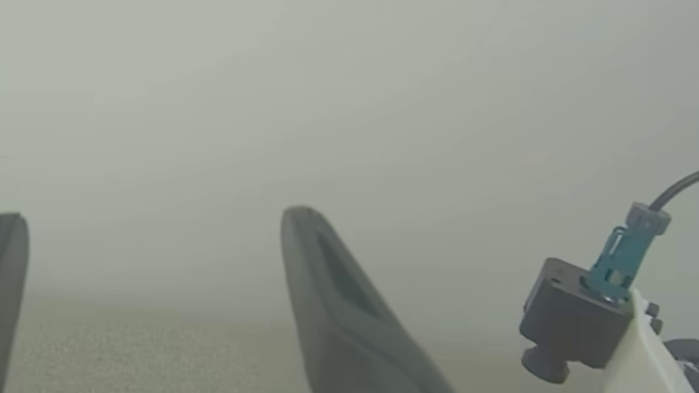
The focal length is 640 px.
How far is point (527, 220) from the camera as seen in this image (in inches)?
25.57

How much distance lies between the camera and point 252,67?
54.7 cm

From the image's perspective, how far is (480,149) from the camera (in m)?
0.61

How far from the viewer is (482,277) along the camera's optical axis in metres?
0.66

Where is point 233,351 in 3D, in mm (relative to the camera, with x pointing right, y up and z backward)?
(-75, -101, -417)

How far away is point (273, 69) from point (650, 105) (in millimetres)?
330

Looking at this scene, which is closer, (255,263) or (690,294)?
(255,263)

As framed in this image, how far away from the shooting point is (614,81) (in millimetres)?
618

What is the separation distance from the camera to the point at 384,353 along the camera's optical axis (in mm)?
76

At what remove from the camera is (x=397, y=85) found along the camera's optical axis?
1.899 ft

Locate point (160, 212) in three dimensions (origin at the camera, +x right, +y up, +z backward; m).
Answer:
(-0.172, -0.015, -0.578)

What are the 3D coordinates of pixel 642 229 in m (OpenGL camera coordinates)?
(0.101, -0.011, -0.260)

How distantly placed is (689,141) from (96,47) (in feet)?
1.74

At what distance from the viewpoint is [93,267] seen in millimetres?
585

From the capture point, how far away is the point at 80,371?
1.173 feet

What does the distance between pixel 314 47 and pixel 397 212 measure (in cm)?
17.2

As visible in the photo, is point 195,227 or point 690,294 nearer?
point 195,227

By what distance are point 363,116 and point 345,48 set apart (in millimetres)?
62

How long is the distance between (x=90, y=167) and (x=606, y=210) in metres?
0.47

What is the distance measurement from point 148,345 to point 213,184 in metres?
0.21
